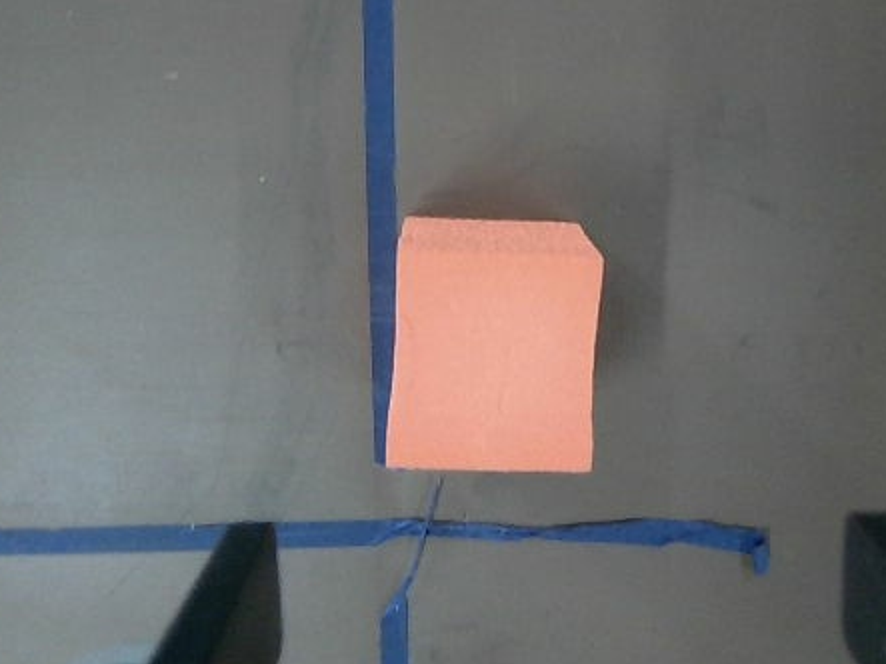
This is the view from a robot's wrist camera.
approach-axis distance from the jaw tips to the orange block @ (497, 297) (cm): 10.0
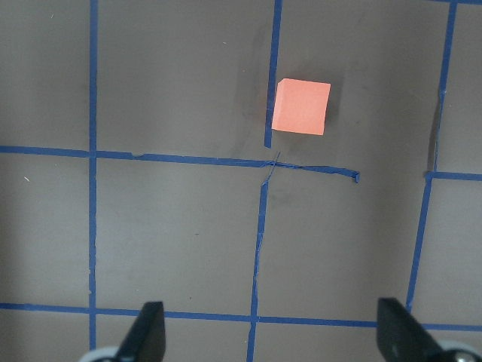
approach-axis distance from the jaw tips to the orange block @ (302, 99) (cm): 27.8
